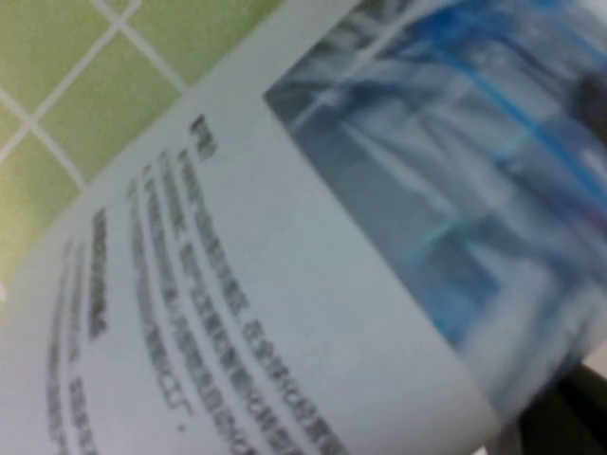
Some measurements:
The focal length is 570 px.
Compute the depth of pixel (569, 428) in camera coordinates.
86 millimeters
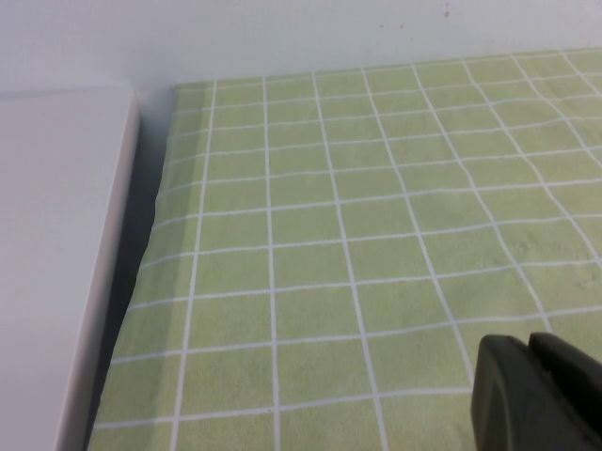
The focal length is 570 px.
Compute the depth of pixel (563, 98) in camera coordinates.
534 millimeters
